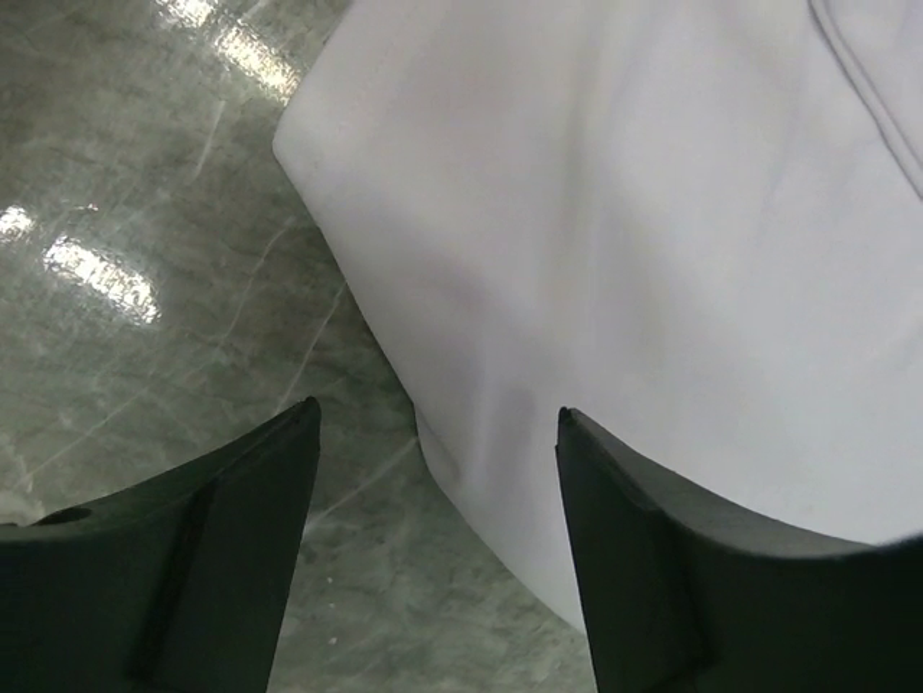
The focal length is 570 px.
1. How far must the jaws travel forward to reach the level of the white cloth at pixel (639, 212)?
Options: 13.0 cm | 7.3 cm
7.3 cm
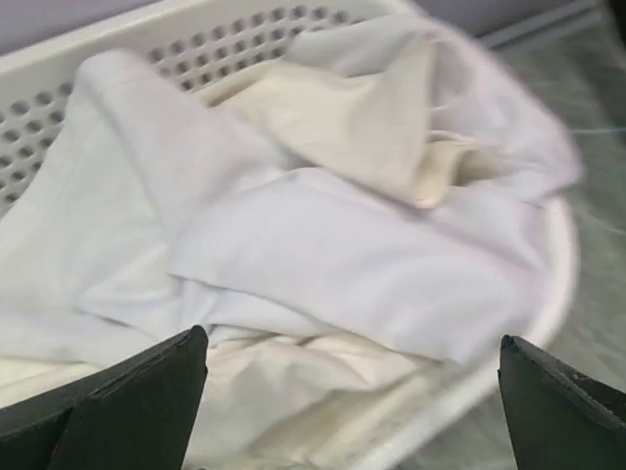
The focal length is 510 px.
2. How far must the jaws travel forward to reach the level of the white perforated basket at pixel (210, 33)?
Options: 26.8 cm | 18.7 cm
18.7 cm
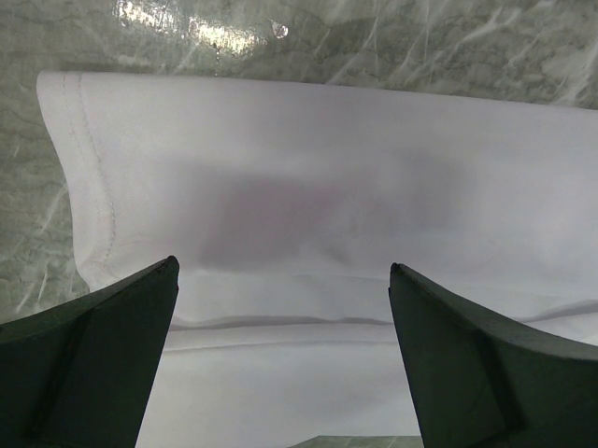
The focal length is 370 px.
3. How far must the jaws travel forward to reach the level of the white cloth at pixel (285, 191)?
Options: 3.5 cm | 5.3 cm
5.3 cm
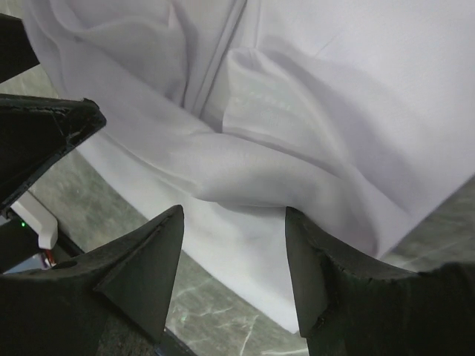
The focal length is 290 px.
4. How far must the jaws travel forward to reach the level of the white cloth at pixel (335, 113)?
2.1 cm
